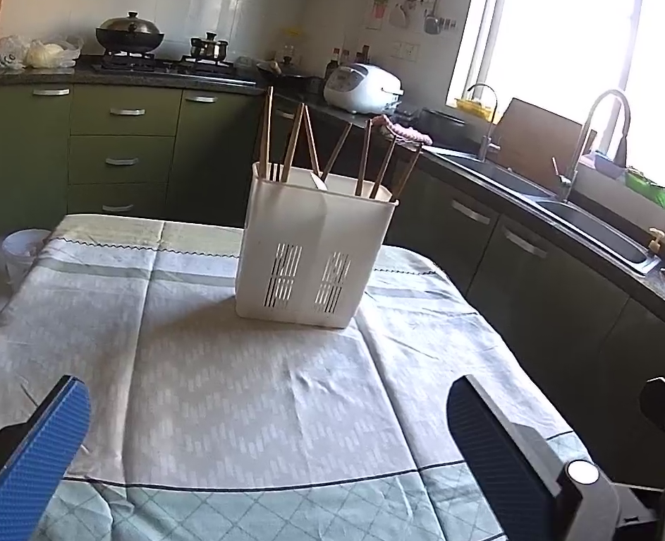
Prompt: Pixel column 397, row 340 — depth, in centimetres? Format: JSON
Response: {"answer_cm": 49.9}

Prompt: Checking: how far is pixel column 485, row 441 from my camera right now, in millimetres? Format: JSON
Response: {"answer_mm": 93}

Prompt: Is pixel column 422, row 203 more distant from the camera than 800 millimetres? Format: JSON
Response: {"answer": true}

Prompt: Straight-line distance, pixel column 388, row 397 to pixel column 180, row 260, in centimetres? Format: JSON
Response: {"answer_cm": 30.3}

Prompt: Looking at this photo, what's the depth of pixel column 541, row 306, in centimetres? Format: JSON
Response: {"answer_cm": 97.5}

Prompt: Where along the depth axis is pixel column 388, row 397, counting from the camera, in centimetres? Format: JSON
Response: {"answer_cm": 40.9}

